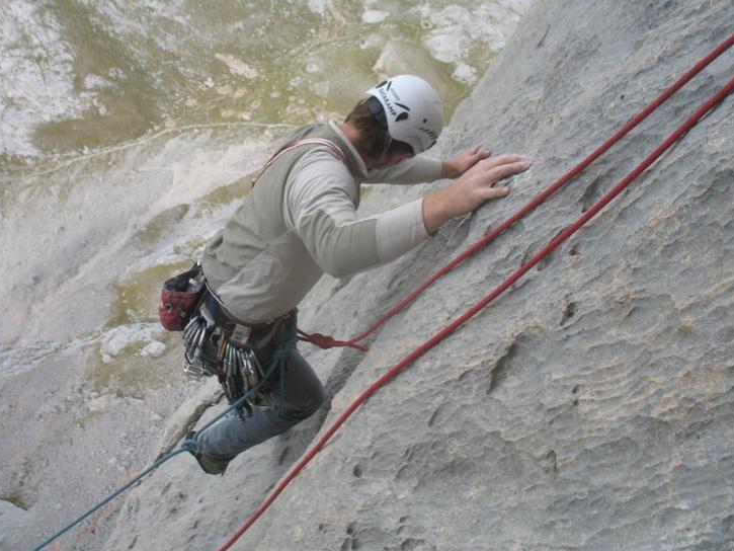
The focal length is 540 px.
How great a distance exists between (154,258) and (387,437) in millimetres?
13596

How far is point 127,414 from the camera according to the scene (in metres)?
11.3

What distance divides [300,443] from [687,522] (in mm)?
3507

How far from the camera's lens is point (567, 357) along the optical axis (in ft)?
8.47

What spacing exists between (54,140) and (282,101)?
8044mm

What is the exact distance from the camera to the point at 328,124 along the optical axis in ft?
11.4

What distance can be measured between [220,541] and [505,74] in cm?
537

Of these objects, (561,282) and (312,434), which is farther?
(312,434)

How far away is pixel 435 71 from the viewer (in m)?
20.7

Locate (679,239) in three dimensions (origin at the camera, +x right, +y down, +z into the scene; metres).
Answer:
(1.34, -0.15, 2.33)

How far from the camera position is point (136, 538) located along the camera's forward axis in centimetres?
581

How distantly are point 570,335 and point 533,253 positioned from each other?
0.57 metres

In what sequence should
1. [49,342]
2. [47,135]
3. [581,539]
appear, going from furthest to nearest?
[47,135] > [49,342] > [581,539]

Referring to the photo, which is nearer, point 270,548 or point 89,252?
point 270,548

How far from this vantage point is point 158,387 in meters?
11.8

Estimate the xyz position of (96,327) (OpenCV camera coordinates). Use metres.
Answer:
(-6.85, 1.32, 13.80)

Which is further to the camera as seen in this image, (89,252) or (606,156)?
(89,252)

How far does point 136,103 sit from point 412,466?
68.0ft

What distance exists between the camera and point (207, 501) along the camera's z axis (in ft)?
17.7

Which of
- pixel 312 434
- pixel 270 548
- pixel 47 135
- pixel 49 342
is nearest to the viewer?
pixel 270 548

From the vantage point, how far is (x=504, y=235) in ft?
10.5

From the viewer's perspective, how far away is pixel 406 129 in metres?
3.44

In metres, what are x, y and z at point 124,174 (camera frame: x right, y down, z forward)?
(-8.07, -3.35, 18.13)
